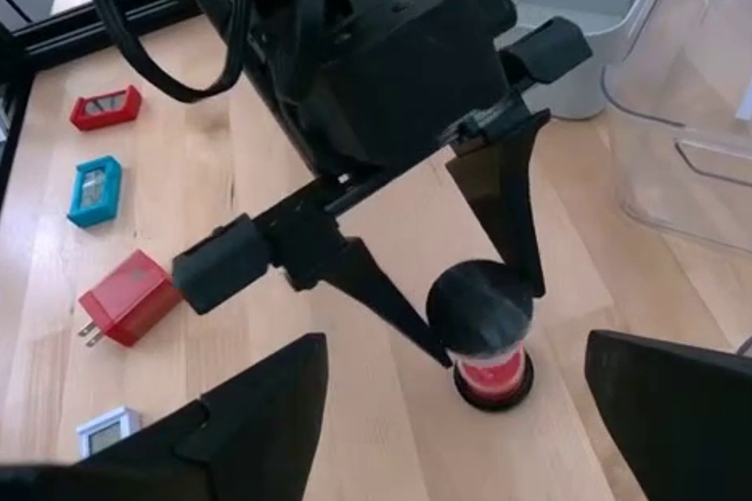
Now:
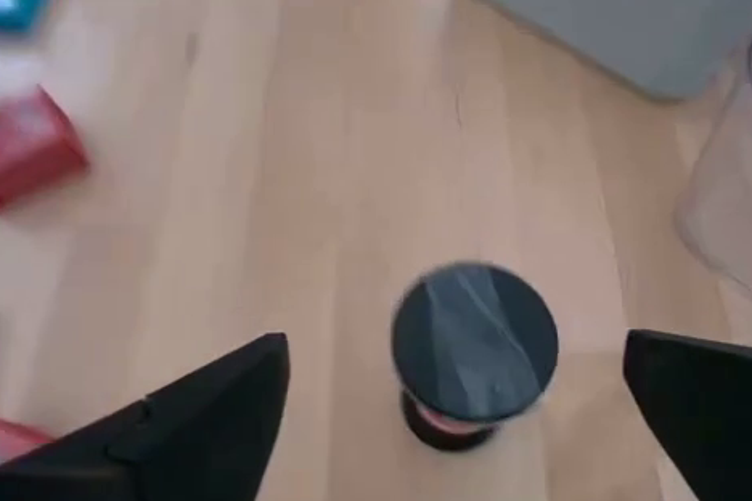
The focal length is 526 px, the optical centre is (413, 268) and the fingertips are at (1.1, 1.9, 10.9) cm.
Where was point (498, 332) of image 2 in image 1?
[493, 299]
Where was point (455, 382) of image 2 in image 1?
[474, 334]
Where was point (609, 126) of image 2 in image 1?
[550, 148]
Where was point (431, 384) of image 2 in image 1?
[460, 338]
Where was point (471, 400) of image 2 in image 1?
[488, 340]
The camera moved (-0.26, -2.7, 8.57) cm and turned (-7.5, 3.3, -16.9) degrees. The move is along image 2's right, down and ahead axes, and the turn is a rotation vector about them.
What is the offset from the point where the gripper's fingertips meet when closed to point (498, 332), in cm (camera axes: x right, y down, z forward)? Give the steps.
Match in image 1: (493, 299)
Lens distortion: small
Without the rotation = (493, 299) rotated by (7.5, -3.3, 16.9) degrees = (460, 248)
Shift in y = 248 - 332 = -84 px
Pixels from centre = 248 - 268 = -20 px
Depth = (focal length × move down - pixels from centre × move ahead) / shift = (526 × (-2.7) - (-20) × 8.57) / (-84) = (-1420.2 - (-171.4)) / (-84) = -1248.8 / (-84) = 14.9 cm
Right of the camera = (x - centre x) × depth / focal length = (498 - 413) × 14.9 / 526 = 2.4 cm
Down from the camera = (y - centre y) × depth / focal length = (332 - 268) × 14.9 / 526 = 1.8 cm
Offset = (right, down, depth) - fingertips = (2.4, 1.8, 14.9) - (1.1, 1.9, 10.9) = (1.3, -0.1, 4.0) cm
Would closing now pinch that exact spot? no
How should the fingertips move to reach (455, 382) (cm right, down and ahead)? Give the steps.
Match in image 1: (474, 334)
Lens distortion: small
Without the rotation = (474, 334) rotated by (7.5, -3.3, 16.9) degrees = (432, 276)
Shift in y = 276 - 382 = -106 px
Pixels from centre = 276 - 268 = 8 px
Depth = (focal length × move down - pixels from centre × move ahead) / shift = (526 × (-2.7) - 8 × 8.57) / (-106) = (-1420.2 - 68.56) / (-106) = -1488.76 / (-106) = 14.0 cm
Right of the camera = (x - centre x) × depth / focal length = (455 - 413) × 14.0 / 526 = 1.1 cm
Down from the camera = (y - centre y) × depth / focal length = (382 - 268) × 14.0 / 526 = 3.0 cm
Offset = (right, down, depth) - fingertips = (1.1, 3.0, 14.0) - (1.1, 1.9, 10.9) = (0.0, 1.1, 3.1) cm
Would closing now pinch that exact spot? no
